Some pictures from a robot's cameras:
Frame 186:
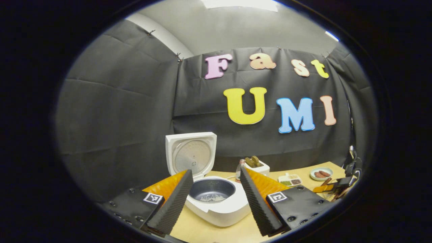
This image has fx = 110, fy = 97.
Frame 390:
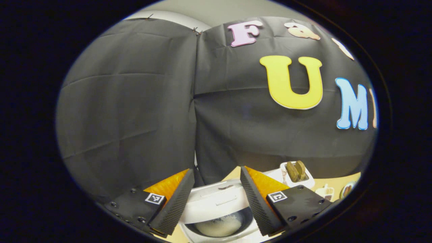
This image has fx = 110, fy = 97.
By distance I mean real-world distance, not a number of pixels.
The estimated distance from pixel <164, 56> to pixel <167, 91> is 19 centimetres.
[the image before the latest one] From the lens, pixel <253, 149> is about 78 centimetres away.
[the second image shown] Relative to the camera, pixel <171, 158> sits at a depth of 46 centimetres.
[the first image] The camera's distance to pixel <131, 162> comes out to 50 centimetres.
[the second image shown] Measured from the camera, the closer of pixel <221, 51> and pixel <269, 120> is pixel <269, 120>.
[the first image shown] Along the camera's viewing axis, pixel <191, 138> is 44 centimetres out.
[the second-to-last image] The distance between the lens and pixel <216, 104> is 90 centimetres.
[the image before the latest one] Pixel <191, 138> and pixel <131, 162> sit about 52 centimetres from each other.
